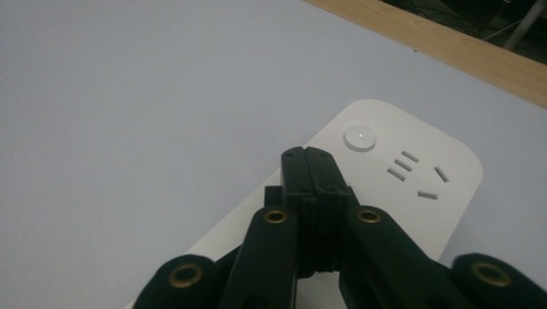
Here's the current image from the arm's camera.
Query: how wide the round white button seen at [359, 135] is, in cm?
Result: approximately 1.5cm
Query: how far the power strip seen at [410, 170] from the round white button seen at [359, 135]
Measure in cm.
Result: approximately 2.7cm
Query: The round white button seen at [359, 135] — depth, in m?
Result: approximately 0.129m
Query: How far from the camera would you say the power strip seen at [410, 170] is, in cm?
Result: approximately 12.0cm
